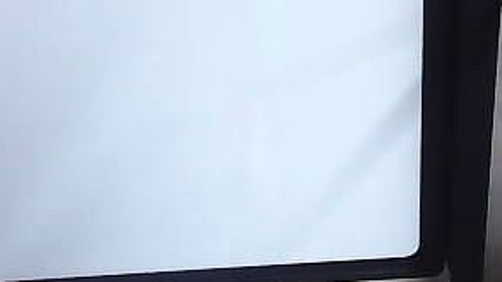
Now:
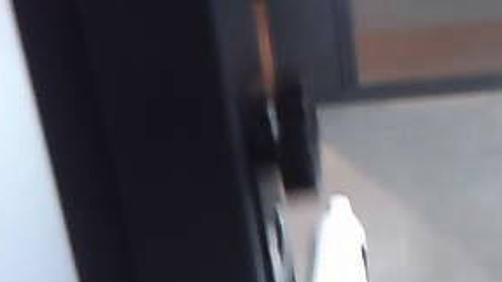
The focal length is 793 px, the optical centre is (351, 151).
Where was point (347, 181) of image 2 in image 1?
hidden
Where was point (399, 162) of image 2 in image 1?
hidden
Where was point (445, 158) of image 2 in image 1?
hidden
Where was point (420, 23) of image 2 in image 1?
out of view
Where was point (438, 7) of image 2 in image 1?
out of view
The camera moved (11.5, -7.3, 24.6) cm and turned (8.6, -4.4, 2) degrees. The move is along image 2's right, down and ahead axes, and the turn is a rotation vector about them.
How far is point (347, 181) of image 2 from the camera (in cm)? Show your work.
Same point in image 1: hidden, so can't triangulate
Depth ≈ 227.8 cm
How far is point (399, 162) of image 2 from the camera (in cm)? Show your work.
Same point in image 1: hidden, so can't triangulate
Depth ≈ 236.9 cm
